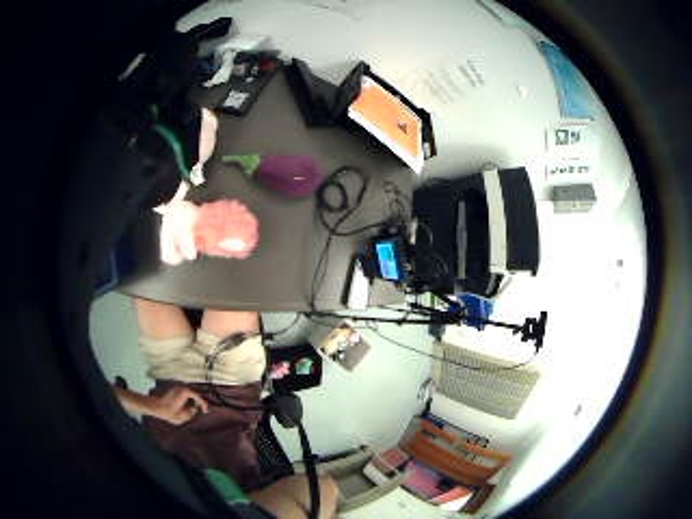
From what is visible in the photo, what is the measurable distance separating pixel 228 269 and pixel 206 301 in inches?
3.16

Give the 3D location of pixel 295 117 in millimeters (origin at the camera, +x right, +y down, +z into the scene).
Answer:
(-146, -346, 336)

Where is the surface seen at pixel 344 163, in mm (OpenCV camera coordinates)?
(-18, -244, 423)

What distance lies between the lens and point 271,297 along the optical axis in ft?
1.051

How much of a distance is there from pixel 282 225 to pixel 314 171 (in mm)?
144

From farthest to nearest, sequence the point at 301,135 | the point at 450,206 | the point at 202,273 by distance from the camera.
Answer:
the point at 450,206 → the point at 301,135 → the point at 202,273

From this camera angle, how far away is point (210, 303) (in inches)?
9.60

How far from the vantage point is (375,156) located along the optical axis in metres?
0.484

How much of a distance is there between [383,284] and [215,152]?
0.551 meters

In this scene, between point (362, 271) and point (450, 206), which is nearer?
point (362, 271)

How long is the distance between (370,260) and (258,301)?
30.1 centimetres

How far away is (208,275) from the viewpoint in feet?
0.806

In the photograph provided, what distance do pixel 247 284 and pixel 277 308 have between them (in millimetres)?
84

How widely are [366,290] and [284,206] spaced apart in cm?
30.1

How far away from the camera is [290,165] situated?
0.320 m

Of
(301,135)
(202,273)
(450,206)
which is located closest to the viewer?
(202,273)

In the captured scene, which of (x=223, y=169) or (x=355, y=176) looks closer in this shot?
(x=223, y=169)

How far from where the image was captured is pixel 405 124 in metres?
0.423

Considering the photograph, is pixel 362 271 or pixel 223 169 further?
pixel 362 271

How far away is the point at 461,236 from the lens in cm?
69.4

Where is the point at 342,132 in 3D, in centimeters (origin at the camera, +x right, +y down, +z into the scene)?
(-2.5, -34.7, 41.6)

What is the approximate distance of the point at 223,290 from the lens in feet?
0.858

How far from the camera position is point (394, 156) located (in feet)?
1.764
